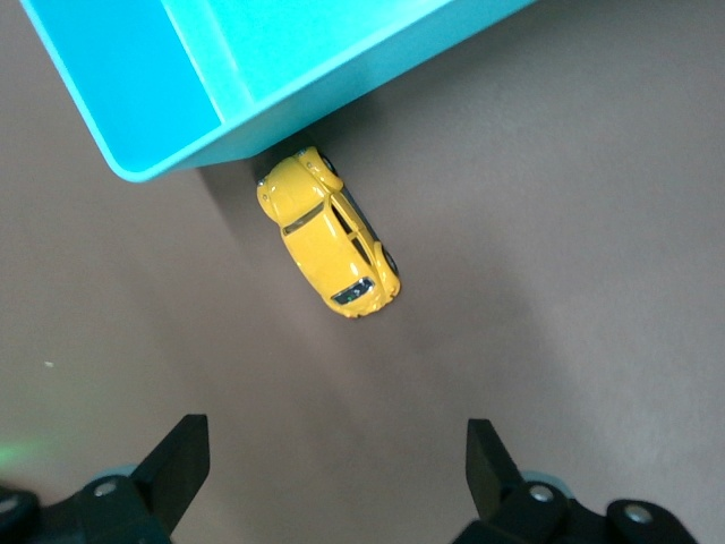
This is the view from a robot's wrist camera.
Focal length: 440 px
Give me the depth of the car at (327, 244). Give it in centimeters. 24.6
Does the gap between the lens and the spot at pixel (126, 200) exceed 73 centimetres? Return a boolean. False
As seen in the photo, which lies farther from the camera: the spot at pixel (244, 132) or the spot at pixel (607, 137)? spot at pixel (607, 137)
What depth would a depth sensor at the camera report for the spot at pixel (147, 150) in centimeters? 20.2
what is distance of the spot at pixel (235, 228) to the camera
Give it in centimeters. 29.0
